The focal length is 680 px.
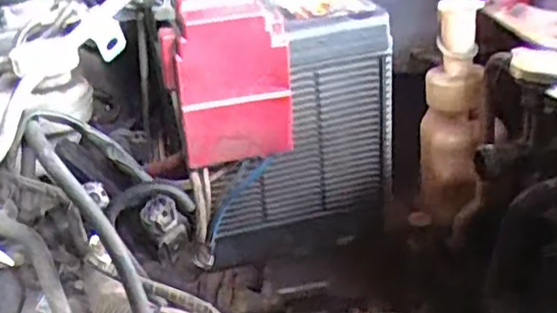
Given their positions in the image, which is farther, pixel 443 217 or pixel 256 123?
pixel 443 217

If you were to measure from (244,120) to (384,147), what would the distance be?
0.18 metres

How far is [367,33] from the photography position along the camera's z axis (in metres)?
0.51

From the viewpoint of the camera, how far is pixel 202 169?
0.48 metres

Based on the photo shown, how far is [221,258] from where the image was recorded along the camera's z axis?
57.3 centimetres

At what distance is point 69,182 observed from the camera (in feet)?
1.42

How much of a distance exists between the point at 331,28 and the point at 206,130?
0.410ft

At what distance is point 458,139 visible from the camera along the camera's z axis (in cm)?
67.6

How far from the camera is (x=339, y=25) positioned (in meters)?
0.51

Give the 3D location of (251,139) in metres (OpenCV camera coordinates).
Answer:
(-0.019, -0.012, 0.469)

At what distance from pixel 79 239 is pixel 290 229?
0.19m

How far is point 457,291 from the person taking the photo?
716mm

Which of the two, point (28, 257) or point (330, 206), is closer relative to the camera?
point (28, 257)

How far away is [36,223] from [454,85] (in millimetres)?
406

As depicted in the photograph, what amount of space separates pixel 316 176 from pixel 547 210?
17.6cm

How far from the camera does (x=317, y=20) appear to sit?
1.670 ft

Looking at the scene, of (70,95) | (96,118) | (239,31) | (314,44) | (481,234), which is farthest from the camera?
(96,118)

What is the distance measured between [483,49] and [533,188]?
8.53 inches

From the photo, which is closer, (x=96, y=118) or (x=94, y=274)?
(x=94, y=274)

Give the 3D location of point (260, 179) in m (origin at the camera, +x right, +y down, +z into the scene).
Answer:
(-0.015, 0.018, 0.543)

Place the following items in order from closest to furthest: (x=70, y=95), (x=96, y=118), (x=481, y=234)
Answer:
(x=70, y=95), (x=481, y=234), (x=96, y=118)

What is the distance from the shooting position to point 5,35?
2.324ft

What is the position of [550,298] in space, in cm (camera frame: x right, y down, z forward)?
(21.2, 11.2, 55.1)
